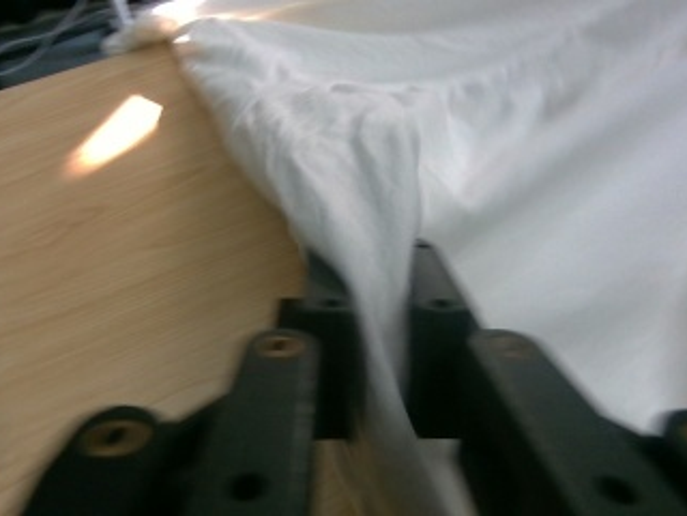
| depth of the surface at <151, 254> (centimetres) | 28 |
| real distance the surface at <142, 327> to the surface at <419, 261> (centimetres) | 19 |
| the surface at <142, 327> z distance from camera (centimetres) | 25 |
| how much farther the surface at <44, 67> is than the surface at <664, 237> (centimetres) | 136 |
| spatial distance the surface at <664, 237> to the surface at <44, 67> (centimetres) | 196 |
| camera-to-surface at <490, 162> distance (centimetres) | 28 |
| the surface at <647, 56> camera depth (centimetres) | 34 |
